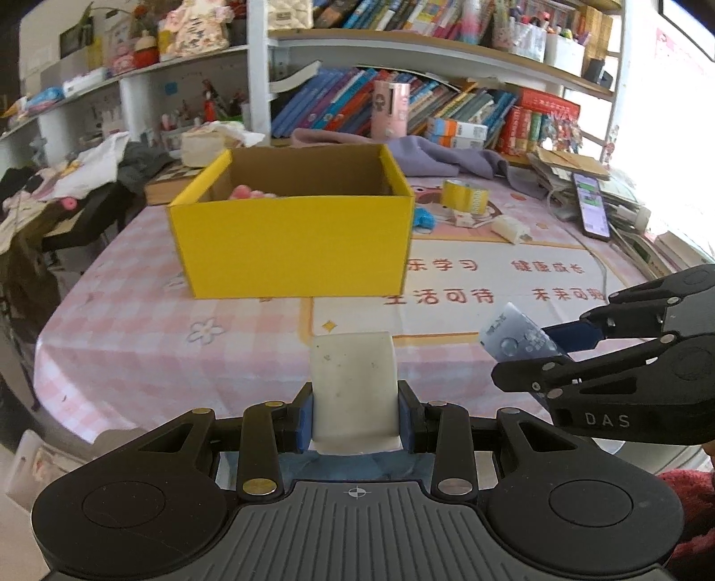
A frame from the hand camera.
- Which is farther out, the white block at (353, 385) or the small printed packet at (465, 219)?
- The small printed packet
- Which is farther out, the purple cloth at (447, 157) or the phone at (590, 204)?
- The purple cloth
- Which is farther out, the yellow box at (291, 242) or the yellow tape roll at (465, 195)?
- The yellow tape roll
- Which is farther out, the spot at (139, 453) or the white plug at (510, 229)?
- The white plug at (510, 229)
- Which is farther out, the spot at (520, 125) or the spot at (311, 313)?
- The spot at (520, 125)
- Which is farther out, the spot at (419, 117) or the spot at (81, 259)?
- The spot at (81, 259)
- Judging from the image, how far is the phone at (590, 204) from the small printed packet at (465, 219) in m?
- Around 0.324 m
